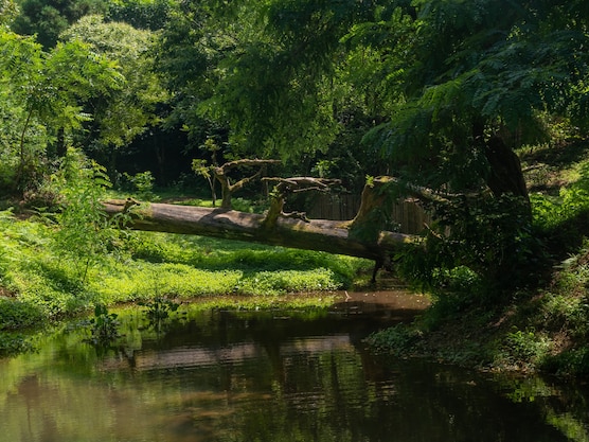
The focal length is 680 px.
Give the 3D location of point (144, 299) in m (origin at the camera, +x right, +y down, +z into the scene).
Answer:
(-2.87, 1.50, 13.15)

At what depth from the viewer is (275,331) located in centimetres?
1029

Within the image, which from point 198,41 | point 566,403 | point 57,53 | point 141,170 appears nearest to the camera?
point 566,403

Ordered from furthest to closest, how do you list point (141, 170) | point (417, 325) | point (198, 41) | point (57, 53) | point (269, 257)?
1. point (141, 170)
2. point (198, 41)
3. point (269, 257)
4. point (57, 53)
5. point (417, 325)

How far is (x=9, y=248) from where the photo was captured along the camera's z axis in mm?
12103

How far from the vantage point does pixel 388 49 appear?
986 cm

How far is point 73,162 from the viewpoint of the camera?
46.3ft

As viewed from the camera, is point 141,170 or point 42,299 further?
point 141,170

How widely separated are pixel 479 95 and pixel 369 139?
185 cm

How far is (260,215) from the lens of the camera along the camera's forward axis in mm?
15563

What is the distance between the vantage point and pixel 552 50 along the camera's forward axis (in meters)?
6.90

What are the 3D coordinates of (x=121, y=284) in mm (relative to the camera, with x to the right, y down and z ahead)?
(-3485, 1280, 13819)

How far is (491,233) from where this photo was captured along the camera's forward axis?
8.21 meters

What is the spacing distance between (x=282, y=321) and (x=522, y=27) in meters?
5.88

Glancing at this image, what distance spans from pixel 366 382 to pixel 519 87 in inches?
130

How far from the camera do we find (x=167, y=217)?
52.3 feet

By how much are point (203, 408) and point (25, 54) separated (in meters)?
11.1

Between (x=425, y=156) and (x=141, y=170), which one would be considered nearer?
(x=425, y=156)

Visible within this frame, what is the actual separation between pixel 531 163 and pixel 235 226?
318 inches

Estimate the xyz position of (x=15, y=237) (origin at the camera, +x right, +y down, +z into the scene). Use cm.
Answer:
(-567, 34, 1399)

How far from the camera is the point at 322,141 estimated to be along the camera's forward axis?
579 inches

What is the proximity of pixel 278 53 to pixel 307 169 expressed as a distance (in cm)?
1419

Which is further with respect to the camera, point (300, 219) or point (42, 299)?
point (300, 219)
